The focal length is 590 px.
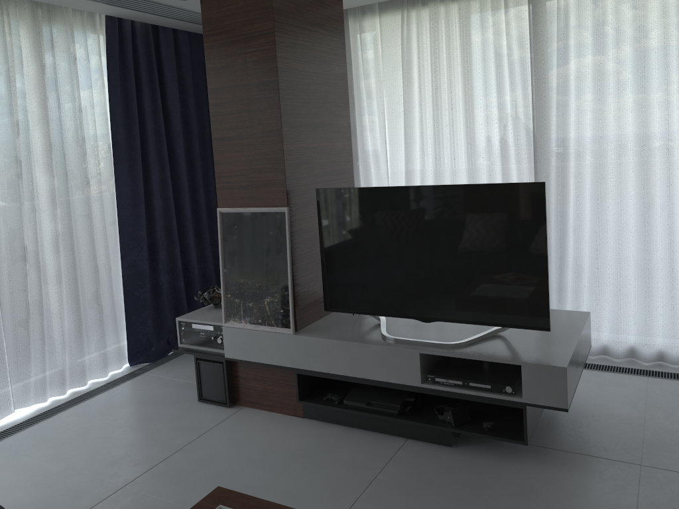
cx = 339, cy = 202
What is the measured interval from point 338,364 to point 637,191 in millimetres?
2182

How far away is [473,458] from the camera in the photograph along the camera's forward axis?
2.78 metres

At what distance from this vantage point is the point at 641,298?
3731 millimetres

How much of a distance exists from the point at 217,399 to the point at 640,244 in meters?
2.80

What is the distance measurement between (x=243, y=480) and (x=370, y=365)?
0.81m

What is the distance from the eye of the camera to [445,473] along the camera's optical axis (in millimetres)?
2668

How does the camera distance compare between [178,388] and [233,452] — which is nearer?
[233,452]

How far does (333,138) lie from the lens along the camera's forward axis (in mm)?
3644

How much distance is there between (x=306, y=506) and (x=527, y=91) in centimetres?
288

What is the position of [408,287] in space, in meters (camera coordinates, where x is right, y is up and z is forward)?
(0.36, -0.45, 3.07)

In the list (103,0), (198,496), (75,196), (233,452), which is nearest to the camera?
(198,496)

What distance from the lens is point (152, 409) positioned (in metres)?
3.57

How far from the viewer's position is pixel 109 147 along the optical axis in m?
4.18

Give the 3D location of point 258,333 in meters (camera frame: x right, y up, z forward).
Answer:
(-0.46, -0.75, 3.33)

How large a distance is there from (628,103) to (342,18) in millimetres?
1886

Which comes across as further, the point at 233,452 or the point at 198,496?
the point at 233,452

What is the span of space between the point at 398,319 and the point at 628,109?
197 cm

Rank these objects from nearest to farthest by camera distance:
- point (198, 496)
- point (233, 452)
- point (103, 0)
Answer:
point (198, 496)
point (233, 452)
point (103, 0)

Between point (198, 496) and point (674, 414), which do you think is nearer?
point (198, 496)

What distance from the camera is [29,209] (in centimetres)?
369

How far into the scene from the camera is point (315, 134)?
136 inches

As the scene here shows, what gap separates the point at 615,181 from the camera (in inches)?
147

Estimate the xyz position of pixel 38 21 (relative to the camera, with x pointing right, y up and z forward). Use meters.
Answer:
(-1.91, 1.15, 3.71)
